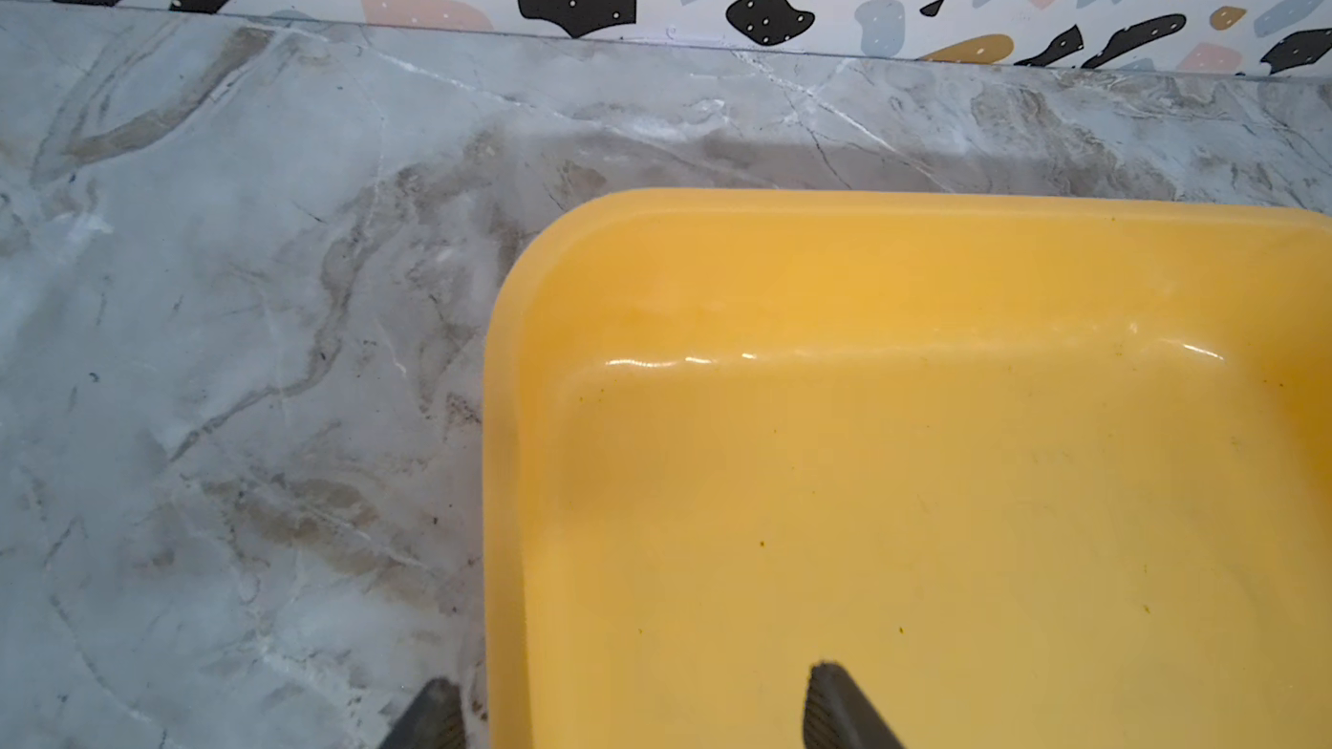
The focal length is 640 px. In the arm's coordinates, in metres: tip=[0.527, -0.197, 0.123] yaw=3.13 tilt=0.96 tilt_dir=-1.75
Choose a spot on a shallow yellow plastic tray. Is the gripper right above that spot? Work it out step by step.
Shallow yellow plastic tray: at (1115, 468)
Going straight down, the gripper lands at: (547, 699)
Offset right in the image ≈ 0.211 m
Offset up in the image ≈ 0.070 m
Image right, in the arm's axes = (cos(yaw), sin(yaw)) = (cos(3.13), sin(3.13)) = (-1.000, 0.012)
Image up, in the arm's axes = (-sin(yaw), cos(yaw)) = (-0.012, -1.000)
Move = offset right × image right + offset up × image up = 0.211 × (-1.000, 0.012) + 0.070 × (-0.012, -1.000) = (-0.212, -0.067) m
New position = tip + move = (0.527, -0.197) + (-0.212, -0.067) = (0.315, -0.264) m
Length of the move = √((-0.212)² + (-0.067)²) = 0.222 m
Lined up (within 0.02 m)? 0.222 ≥ 0.02, so no
